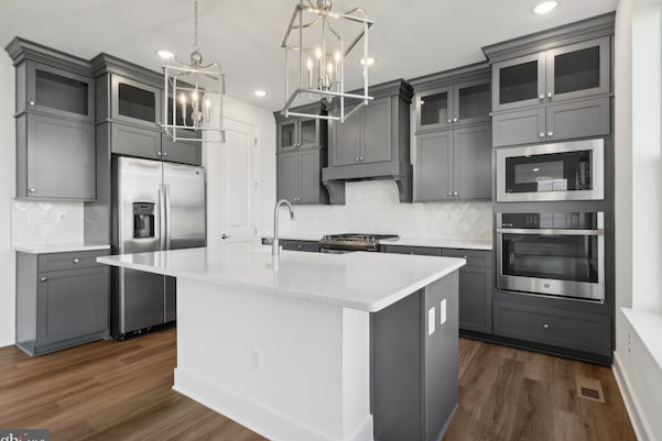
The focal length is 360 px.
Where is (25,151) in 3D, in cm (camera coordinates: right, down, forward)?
(-264, -60, 307)

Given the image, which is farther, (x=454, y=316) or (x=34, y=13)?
(x=34, y=13)

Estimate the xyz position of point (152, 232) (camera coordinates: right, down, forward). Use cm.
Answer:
(-179, 12, 357)

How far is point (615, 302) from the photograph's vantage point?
2720 mm

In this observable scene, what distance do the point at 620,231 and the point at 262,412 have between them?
8.68 ft

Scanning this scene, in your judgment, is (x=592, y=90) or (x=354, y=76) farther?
(x=354, y=76)

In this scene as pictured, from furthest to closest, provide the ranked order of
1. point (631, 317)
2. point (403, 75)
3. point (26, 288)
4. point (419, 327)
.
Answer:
point (403, 75) > point (26, 288) > point (631, 317) > point (419, 327)

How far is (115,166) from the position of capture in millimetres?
3384

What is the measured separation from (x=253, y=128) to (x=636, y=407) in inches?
180

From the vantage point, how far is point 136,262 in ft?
6.22

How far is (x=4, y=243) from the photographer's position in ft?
10.3

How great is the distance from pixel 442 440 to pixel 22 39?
13.9ft

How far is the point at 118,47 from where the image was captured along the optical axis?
3.14 m

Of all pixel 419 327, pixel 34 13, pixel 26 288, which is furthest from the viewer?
pixel 26 288

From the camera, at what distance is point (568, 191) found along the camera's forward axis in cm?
290

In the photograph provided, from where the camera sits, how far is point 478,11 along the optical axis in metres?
2.63

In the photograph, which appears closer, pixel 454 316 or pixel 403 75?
pixel 454 316

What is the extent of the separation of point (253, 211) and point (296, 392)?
3.39m

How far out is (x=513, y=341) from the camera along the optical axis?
3185mm

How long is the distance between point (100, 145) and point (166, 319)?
1839mm

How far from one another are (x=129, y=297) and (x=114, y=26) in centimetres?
234

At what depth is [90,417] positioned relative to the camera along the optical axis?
2068mm

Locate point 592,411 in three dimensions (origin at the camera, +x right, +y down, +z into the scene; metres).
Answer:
(1.54, 1.13, 2.15)
